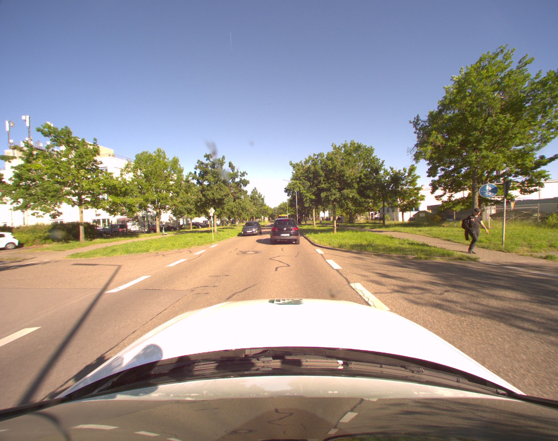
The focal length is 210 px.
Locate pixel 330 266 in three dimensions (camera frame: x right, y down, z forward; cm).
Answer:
(155, 151, 680)

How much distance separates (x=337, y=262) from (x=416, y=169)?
2840cm

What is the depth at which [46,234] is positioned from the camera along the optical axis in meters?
23.2

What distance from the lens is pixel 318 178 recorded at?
1647cm

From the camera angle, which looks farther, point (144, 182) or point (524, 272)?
point (144, 182)

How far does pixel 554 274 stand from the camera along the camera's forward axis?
5.33m

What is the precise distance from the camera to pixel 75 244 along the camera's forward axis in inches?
694

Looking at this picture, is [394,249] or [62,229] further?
[62,229]

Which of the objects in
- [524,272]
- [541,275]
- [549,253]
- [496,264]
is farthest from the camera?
[549,253]

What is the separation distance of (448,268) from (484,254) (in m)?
3.50

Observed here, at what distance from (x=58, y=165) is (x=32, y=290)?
16.0 metres

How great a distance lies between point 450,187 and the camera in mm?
21110

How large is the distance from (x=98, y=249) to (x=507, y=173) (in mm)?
32679

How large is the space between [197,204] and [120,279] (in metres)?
21.0

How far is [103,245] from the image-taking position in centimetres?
1697

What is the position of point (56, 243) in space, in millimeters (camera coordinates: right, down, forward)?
(-21108, 2201, 19510)

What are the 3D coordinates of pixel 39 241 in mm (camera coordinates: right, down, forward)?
(-22124, 1956, 18985)

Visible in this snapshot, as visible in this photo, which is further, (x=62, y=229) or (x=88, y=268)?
(x=62, y=229)

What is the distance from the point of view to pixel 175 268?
732cm

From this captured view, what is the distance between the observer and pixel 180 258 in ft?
31.6

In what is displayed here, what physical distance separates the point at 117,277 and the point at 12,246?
2104 cm

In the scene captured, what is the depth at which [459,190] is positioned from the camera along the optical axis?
19.5m

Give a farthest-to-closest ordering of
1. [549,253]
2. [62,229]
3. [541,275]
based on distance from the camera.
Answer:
[62,229], [549,253], [541,275]
